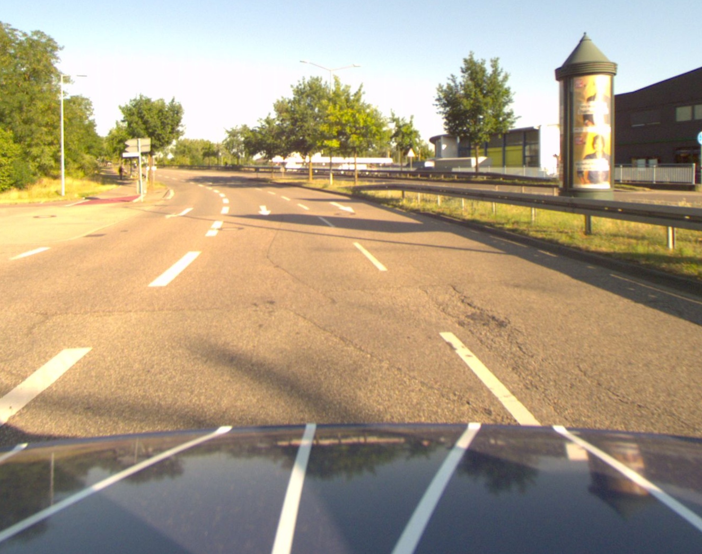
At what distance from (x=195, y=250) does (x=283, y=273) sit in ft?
11.1

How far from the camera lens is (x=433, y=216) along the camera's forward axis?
49.4 ft

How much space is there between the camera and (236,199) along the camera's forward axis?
26.5 metres

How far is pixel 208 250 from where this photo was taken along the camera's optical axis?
1076 cm

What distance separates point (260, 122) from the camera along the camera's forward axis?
2153 inches

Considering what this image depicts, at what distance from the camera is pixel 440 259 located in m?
9.06

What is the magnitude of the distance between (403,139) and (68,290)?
45.0 meters

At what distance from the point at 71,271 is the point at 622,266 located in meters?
8.97

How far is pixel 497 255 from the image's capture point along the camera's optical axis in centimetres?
928

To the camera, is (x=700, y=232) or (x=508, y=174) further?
(x=508, y=174)

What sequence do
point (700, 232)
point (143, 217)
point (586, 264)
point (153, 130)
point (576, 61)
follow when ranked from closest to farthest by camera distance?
point (700, 232) < point (586, 264) < point (576, 61) < point (143, 217) < point (153, 130)

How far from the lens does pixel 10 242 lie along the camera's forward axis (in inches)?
457

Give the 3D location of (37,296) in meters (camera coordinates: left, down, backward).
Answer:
(4.52, 0.28, -6.77)

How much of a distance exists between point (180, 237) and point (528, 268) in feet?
28.6

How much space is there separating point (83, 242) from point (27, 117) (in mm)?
30558

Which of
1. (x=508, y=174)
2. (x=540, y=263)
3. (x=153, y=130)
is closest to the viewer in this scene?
(x=540, y=263)

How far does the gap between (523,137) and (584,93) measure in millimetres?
41472

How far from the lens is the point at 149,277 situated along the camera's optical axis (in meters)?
7.98

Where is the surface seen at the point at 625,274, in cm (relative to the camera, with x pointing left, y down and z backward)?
(-375, -10, -711)

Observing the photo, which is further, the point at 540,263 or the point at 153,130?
the point at 153,130

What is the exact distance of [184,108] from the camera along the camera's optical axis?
38.5m

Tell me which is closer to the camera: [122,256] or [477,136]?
[122,256]

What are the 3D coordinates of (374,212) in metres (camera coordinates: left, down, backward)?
(-0.81, -2.47, -18.13)
